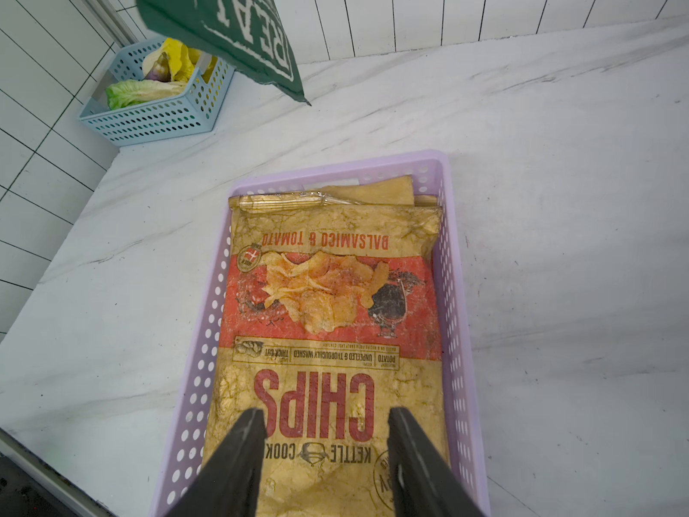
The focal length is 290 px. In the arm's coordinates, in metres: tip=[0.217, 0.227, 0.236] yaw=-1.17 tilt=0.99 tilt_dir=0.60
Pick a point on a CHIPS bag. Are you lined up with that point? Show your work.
CHIPS bag: pixel (329, 341)
Where the gripper would land if it went straight down: (392, 426)
Offset right in the picture ≈ -0.048 m
Offset up in the picture ≈ 0.065 m
Picture right, in the arm's axes = (cos(yaw), sin(yaw)) = (cos(-1.17), sin(-1.17)) = (0.390, -0.921)
Picture up, in the arm's axes = (-sin(yaw), cos(yaw)) = (0.921, 0.390)
Move = offset right × picture right + offset up × picture up = -0.048 × (0.390, -0.921) + 0.065 × (0.921, 0.390) = (0.041, 0.070) m
Goal = tip + move = (0.217, 0.227) + (0.041, 0.070) = (0.258, 0.297) m
Distance to move = √(0.041² + 0.070²) = 0.081 m
Lined up (within 0.02 m)? 0.081 ≥ 0.02, so no
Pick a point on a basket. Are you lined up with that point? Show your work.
Basket: pixel (426, 164)
Where the gripper would land if it went straight down: (392, 426)
Offset right in the picture ≈ 0.063 m
Offset up in the picture ≈ 0.224 m
Picture right, in the arm's axes = (cos(yaw), sin(yaw)) = (cos(-1.17), sin(-1.17)) = (0.390, -0.921)
Picture up, in the arm's axes = (-sin(yaw), cos(yaw)) = (0.921, 0.390)
Move = offset right × picture right + offset up × picture up = 0.063 × (0.390, -0.921) + 0.224 × (0.921, 0.390) = (0.231, 0.029) m
Goal = tip + move = (0.217, 0.227) + (0.231, 0.029) = (0.448, 0.256) m
Distance to move = √(0.231² + 0.029²) = 0.233 m
Lined up (within 0.02 m)? 0.233 ≥ 0.02, so no
